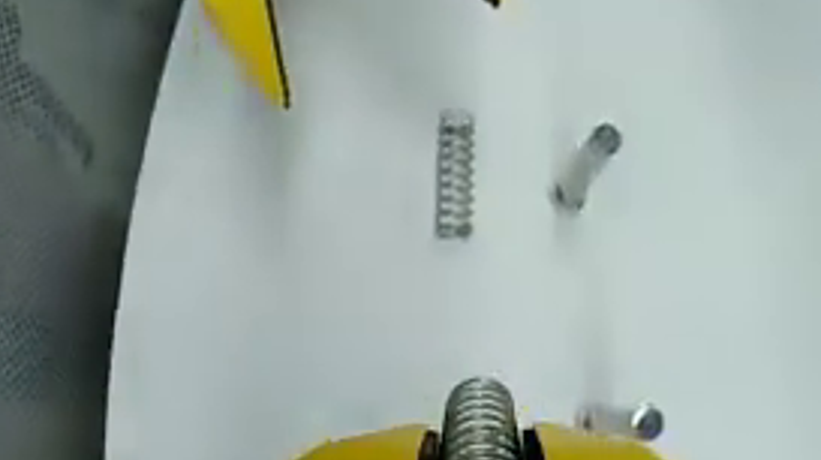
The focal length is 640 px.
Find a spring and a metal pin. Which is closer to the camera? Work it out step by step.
Spring: at (455, 127), depth: about 27.9 cm
Metal pin: at (569, 187), depth: about 25.3 cm
Comparison: 25.3 < 27.9
Closer: metal pin
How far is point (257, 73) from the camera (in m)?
0.192
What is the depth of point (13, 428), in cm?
20.2
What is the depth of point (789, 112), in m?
0.302
